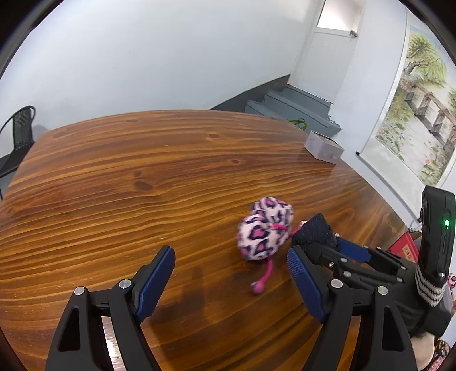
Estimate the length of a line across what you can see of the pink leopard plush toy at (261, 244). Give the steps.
Real span ~ 4.4 cm
Edges: (237, 233), (277, 251)
Span in the image = sqrt((277 - 237)**2 + (251 - 233)**2) = 44 px
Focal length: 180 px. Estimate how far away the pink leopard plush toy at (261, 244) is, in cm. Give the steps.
Depth = focal length * real span / span in the image = 180 * 4.4 / 44 = 18.0 cm
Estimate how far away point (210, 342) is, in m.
0.110
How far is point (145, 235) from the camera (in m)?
0.170
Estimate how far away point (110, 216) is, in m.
0.172
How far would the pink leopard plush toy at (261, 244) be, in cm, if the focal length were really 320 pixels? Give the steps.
Depth = focal length * real span / span in the image = 320 * 4.4 / 44 = 32.0 cm
